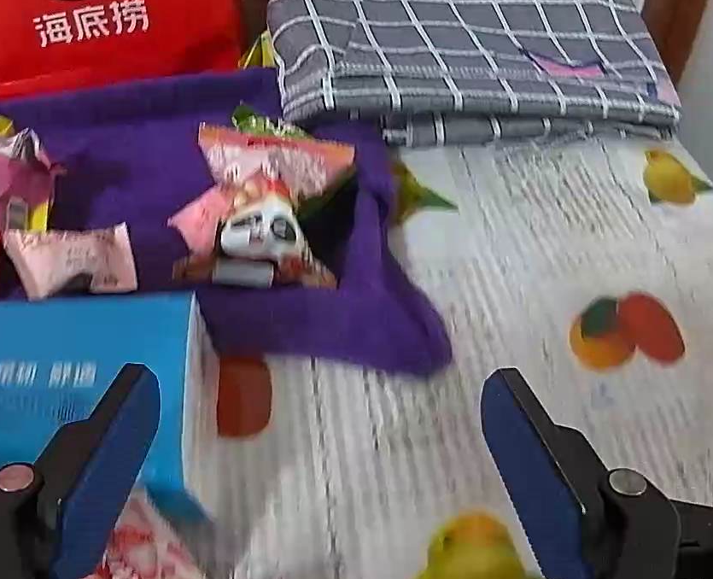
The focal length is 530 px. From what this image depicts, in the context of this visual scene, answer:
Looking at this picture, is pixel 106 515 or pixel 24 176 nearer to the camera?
pixel 106 515

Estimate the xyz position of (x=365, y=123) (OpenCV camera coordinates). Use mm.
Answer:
(6, -106, 325)

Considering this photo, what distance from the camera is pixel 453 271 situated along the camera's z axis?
30.2cm

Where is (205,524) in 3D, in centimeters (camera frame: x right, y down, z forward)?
(-6.5, 10.6, 21.2)

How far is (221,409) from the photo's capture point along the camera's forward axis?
24.7cm

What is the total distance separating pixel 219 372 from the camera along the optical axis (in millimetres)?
257

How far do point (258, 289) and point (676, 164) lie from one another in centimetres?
35.3

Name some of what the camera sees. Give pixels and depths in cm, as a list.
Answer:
- folded grey checked cloth (463, 32): 36.6 cm
- fruit-print bedcover (608, 254): 31.5 cm
- purple towel (309, 322): 25.2 cm

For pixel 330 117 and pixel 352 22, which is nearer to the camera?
pixel 330 117

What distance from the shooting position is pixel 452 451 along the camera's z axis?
0.785ft

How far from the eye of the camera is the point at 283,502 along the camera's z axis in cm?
22.2

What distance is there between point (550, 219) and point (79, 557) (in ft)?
1.076

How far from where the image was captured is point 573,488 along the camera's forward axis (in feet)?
0.247

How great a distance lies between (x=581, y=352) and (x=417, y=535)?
13.4 cm

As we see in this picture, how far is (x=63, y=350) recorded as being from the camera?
195mm

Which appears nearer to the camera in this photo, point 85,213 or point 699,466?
point 699,466

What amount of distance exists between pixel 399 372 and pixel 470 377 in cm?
3.7

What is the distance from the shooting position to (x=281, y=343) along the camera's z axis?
10.22 inches
